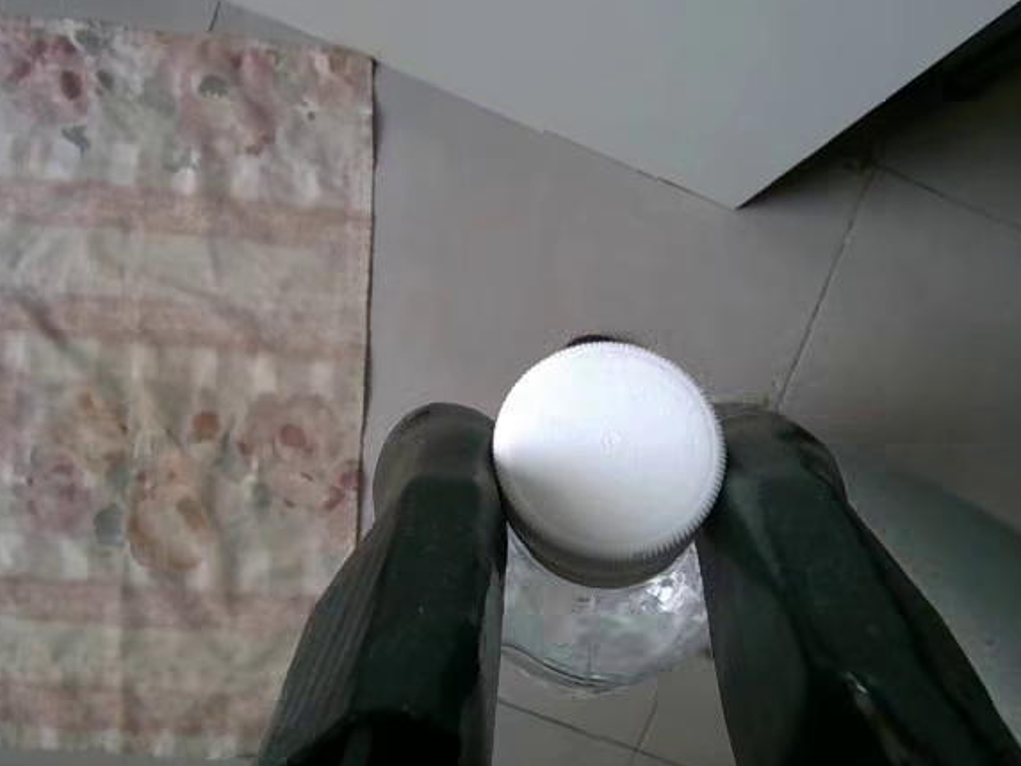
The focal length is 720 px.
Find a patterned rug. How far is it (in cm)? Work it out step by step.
Position in the image: (173, 184)
Edge pixels: (172, 36), (172, 754)
Apparent size = 754 - 36 = 718 px
Real size ≈ 62.7 cm
Distance = focal length · real size / apparent size = 720 · 62.7 / 718 = 62.9 cm
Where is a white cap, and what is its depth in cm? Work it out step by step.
Position in the image: (608, 449)
Edge pixels: (538, 558), (669, 361)
Apparent size = √((669 - 538)² + (558 - 361)²) = 237 px
Real size ≈ 2.8 cm
Distance = focal length · real size / apparent size = 720 · 2.8 / 237 = 8.5 cm
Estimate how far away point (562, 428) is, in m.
0.082
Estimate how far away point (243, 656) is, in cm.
63.8
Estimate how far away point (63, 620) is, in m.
0.629
